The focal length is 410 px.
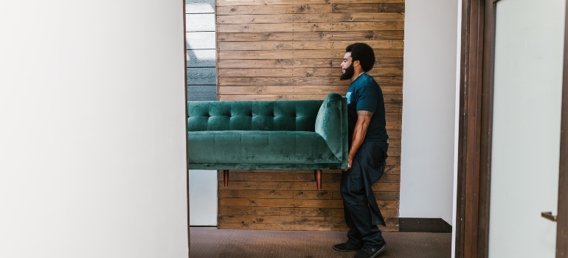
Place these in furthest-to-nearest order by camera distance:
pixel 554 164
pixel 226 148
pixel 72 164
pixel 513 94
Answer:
pixel 226 148
pixel 513 94
pixel 554 164
pixel 72 164

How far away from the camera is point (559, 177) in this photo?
4.54 feet

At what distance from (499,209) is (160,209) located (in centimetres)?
146

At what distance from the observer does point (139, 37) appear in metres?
1.32

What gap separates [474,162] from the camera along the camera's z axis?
6.39 ft

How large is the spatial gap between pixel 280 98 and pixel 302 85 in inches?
8.9

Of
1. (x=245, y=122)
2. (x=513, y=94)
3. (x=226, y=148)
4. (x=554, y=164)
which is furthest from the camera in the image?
(x=245, y=122)

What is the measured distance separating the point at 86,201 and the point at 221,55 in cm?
270

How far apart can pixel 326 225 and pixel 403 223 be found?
2.23 feet

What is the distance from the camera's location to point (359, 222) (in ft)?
9.73

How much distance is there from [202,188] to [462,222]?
7.62ft

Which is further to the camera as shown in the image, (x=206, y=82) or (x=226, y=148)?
(x=206, y=82)

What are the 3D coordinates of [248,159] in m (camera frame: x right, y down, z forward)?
(-0.24, 0.20, 2.71)

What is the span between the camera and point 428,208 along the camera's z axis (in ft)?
11.9

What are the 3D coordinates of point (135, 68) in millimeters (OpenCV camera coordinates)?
(-467, -189, 1288)

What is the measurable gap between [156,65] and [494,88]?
147 centimetres

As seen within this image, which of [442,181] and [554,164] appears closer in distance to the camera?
[554,164]

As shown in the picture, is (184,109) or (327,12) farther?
(327,12)

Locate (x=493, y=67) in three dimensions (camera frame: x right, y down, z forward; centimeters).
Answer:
(95, -28, 185)

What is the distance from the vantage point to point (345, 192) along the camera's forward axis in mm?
3008

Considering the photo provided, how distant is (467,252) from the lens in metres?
1.99

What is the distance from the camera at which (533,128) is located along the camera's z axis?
1.60 meters

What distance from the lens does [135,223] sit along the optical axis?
1.31m
